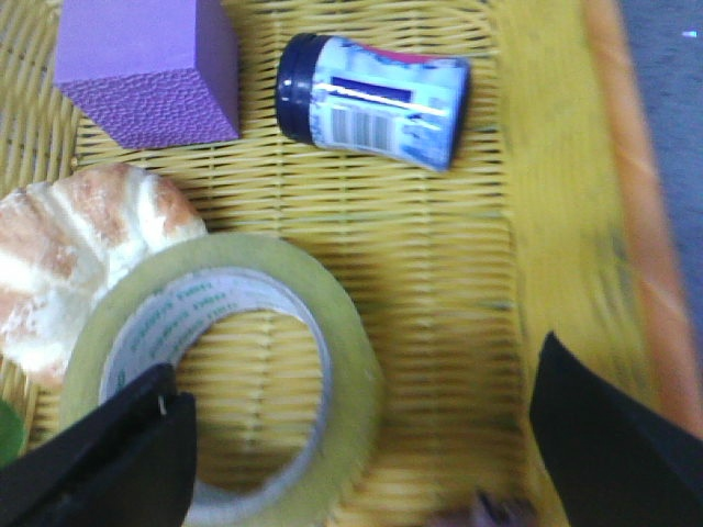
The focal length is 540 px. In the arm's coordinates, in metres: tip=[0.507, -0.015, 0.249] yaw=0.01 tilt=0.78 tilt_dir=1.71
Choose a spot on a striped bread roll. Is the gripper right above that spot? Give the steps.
Striped bread roll: pixel (77, 253)
Where the gripper would land: (398, 439)
Error right in the image ≈ -0.126 m
Error up in the image ≈ 0.073 m
Image right, in the arm's axes = (cos(yaw), sin(yaw)) = (cos(0.01), sin(0.01)) = (1.000, 0.010)
Image up, in the arm's axes = (-sin(yaw), cos(yaw)) = (-0.010, 1.000)
Move = error right × image right + error up × image up = -0.126 × (1.000, 0.010) + 0.073 × (-0.010, 1.000) = (-0.127, 0.072) m
Target = tip + move = (0.507, -0.015) + (-0.127, 0.072) = (0.380, 0.057) m
Distance to move = √((-0.127)² + 0.072²) = 0.146 m
Lined up (within 0.02 m)? 0.146 ≥ 0.02, so no
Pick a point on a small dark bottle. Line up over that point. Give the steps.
Small dark bottle: pixel (374, 99)
Where the gripper would land: (398, 439)
Error right in the image ≈ 0.000 m
Error up in the image ≈ 0.130 m
Image right, in the arm's axes = (cos(yaw), sin(yaw)) = (cos(0.01), sin(0.01)) = (1.000, 0.010)
Image up, in the arm's axes = (-sin(yaw), cos(yaw)) = (-0.010, 1.000)
Move = error right × image right + error up × image up = 0.000 × (1.000, 0.010) + 0.130 × (-0.010, 1.000) = (-0.001, 0.130) m
Target = tip + move = (0.507, -0.015) + (-0.001, 0.130) = (0.506, 0.115) m
Distance to move = √((-0.001)² + 0.130²) = 0.130 m
Lined up before moving (within 0.02 m)? 0.130 ≥ 0.02, so no
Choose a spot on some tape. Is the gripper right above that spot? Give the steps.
Tape: pixel (221, 374)
Where the gripper would land: (398, 439)
Error right in the image ≈ -0.079 m
Error up in the image ≈ 0.030 m
Image right, in the arm's axes = (cos(yaw), sin(yaw)) = (cos(0.01), sin(0.01)) = (1.000, 0.010)
Image up, in the arm's axes = (-sin(yaw), cos(yaw)) = (-0.010, 1.000)
Move = error right × image right + error up × image up = -0.079 × (1.000, 0.010) + 0.030 × (-0.010, 1.000) = (-0.079, 0.029) m
Target = tip + move = (0.507, -0.015) + (-0.079, 0.029) = (0.428, 0.014) m
Distance to move = √((-0.079)² + 0.029²) = 0.084 m
Lined up (within 0.02 m)? 0.084 ≥ 0.02, so no
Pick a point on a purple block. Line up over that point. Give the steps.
Purple block: pixel (148, 71)
Where the gripper would land: (398, 439)
Error right in the image ≈ -0.089 m
Error up in the image ≈ 0.137 m
Image right, in the arm's axes = (cos(yaw), sin(yaw)) = (cos(0.01), sin(0.01)) = (1.000, 0.010)
Image up, in the arm's axes = (-sin(yaw), cos(yaw)) = (-0.010, 1.000)
Move = error right × image right + error up × image up = -0.089 × (1.000, 0.010) + 0.137 × (-0.010, 1.000) = (-0.090, 0.136) m
Target = tip + move = (0.507, -0.015) + (-0.090, 0.136) = (0.417, 0.121) m
Distance to move = √((-0.090)² + 0.136²) = 0.163 m
Lined up before moving (within 0.02 m)? 0.163 ≥ 0.02, so no
